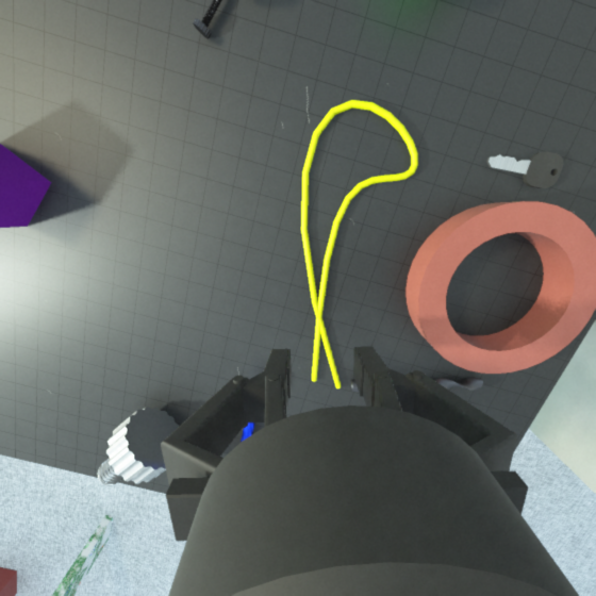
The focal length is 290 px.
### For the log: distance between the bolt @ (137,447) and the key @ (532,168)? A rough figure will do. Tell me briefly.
Roughly 313 mm in a straight line.

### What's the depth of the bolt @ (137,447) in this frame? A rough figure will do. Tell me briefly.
Close to 202 mm.

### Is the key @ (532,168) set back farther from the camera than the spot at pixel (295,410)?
nope

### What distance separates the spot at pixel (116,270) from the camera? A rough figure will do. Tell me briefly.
It's 208 mm away.

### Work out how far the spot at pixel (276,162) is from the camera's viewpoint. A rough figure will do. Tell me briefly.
185 mm from the camera.

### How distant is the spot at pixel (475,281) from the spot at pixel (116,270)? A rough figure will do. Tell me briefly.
About 251 mm, straight-line.

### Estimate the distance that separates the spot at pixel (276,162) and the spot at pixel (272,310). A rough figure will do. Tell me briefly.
Straight line: 99 mm.

